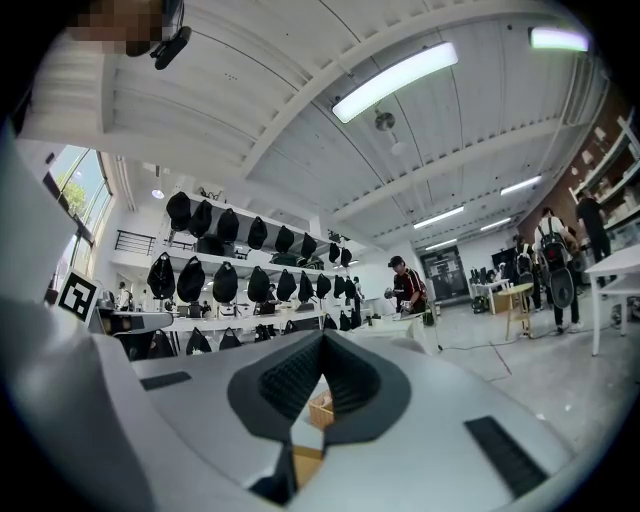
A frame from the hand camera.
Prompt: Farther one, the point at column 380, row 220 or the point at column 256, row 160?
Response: point at column 380, row 220

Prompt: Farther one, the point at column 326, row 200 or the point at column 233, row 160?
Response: point at column 326, row 200

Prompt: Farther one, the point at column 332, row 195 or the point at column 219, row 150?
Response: point at column 332, row 195

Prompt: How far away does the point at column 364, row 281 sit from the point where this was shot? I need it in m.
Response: 5.02

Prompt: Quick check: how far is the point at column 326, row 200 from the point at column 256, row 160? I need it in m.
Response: 1.46

